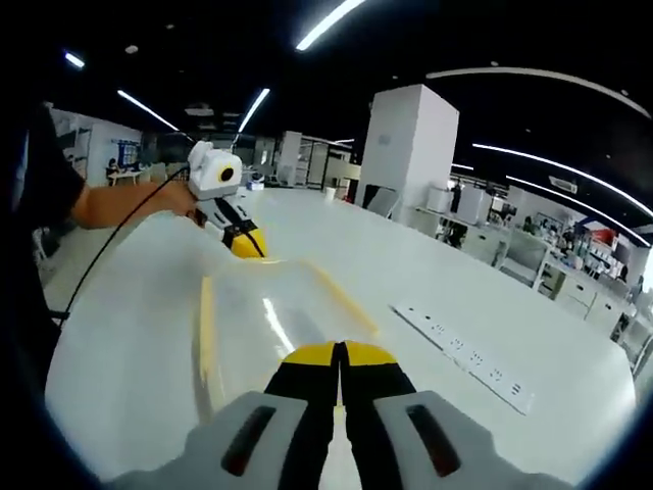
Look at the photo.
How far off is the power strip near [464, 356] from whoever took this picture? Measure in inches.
Somewhere near 9.8 inches.

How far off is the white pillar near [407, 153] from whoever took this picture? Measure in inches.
Somewhere near 105.2 inches.

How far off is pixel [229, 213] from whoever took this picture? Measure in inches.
Somewhere near 11.2 inches.

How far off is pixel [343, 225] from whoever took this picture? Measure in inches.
Somewhere near 34.1 inches.

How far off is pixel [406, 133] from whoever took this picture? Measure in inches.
Somewhere near 104.2 inches.

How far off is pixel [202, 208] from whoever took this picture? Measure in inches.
Somewhere near 10.1 inches.

